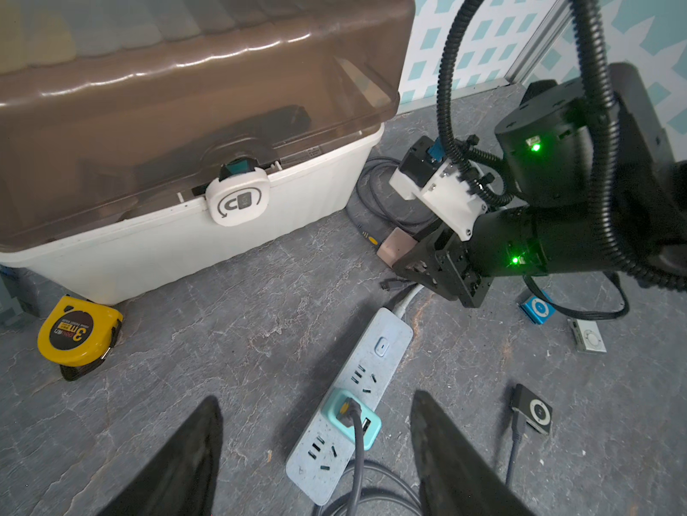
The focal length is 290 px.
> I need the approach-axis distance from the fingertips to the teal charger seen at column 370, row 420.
0.084 m.
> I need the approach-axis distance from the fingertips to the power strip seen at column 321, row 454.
0.087 m.
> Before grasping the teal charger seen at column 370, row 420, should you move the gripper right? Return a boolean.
True
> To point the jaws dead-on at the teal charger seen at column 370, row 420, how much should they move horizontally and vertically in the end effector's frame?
0.045 m right / 0.127 m down.
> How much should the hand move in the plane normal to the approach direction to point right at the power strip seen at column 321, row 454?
0.008 m right / 0.175 m down.
